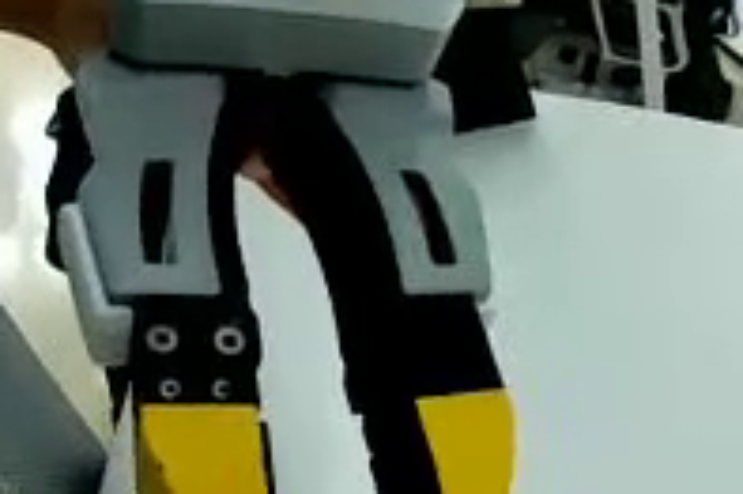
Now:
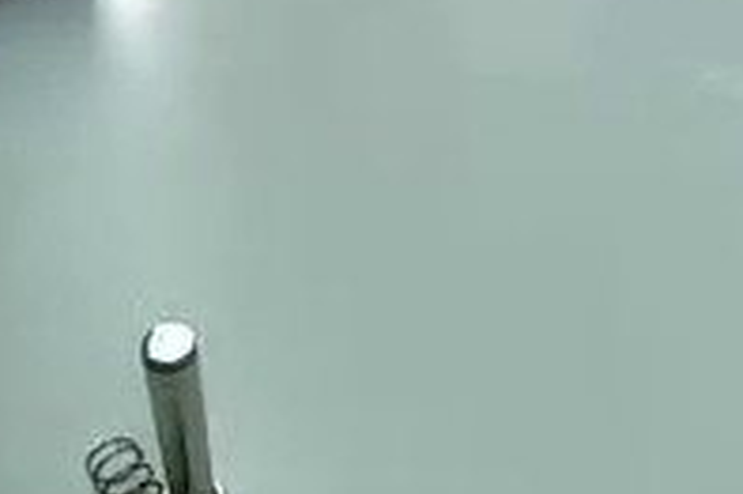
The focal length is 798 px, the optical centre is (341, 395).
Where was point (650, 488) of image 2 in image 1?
out of view
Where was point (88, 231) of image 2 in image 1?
[565, 450]
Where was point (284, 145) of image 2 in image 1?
[701, 411]
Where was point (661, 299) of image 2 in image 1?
out of view
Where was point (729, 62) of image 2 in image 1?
out of view
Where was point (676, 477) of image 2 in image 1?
out of view
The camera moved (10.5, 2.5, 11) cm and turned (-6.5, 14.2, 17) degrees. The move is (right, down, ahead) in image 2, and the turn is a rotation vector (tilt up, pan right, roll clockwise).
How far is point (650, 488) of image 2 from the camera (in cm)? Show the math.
Same point in image 1: out of view, so can't triangulate
Depth ≈ 21.3 cm
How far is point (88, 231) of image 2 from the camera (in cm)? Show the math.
Same point in image 1: (565, 450)
Lens distortion: too large to triangulate
Depth ≈ 28.2 cm
